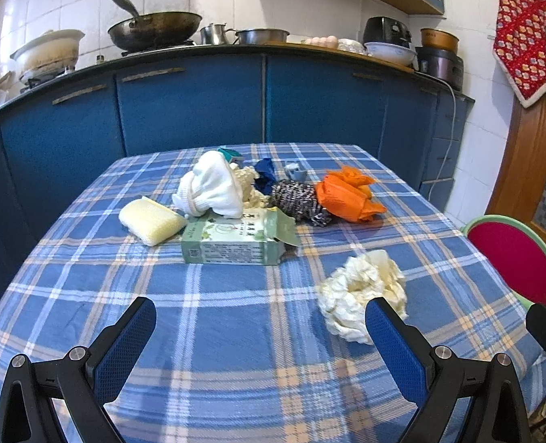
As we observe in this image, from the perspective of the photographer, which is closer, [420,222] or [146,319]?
[146,319]

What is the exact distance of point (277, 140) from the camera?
69.6 cm

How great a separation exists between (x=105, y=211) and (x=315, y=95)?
2.066ft

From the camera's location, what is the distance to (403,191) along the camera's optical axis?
1.151 ft

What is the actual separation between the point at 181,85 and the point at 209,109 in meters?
0.098

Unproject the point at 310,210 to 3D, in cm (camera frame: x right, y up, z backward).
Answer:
(4.0, 1.2, -26.4)

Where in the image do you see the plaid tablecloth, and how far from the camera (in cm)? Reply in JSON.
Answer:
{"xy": [228, 355], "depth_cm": 14.4}

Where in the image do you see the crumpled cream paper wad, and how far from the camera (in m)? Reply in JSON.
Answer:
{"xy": [363, 294], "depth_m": 0.135}

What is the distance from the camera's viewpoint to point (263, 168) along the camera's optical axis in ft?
1.072

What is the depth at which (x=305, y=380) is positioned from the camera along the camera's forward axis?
0.130 m

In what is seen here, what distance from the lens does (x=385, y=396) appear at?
0.115 meters

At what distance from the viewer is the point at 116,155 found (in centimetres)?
52.7

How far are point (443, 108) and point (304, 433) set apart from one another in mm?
1322

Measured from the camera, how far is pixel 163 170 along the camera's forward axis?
1.364ft

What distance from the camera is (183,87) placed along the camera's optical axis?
52.0 cm

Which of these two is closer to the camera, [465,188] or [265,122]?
[265,122]

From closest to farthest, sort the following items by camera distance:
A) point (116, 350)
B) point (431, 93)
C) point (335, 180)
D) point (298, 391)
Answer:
point (116, 350)
point (298, 391)
point (335, 180)
point (431, 93)

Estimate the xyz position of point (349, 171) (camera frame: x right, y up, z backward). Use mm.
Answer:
(89, 58, -277)
